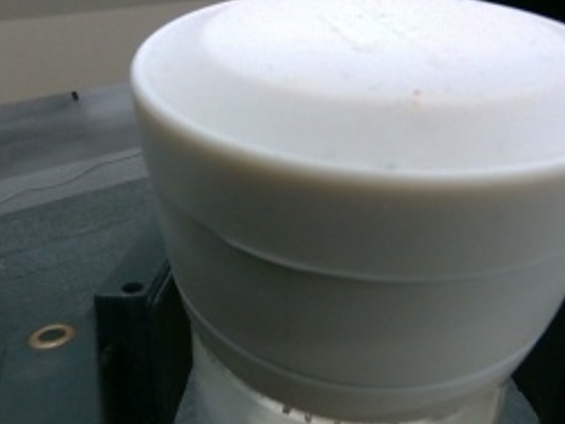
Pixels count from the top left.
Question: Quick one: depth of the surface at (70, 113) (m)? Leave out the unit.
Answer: 2.1

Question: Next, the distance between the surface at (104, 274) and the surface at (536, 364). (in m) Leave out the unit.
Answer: 0.2

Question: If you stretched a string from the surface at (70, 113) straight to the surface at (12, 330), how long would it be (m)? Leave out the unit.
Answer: 2.1

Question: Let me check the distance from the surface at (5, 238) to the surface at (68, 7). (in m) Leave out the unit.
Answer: 0.7

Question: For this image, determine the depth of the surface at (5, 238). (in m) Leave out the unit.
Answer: 1.4

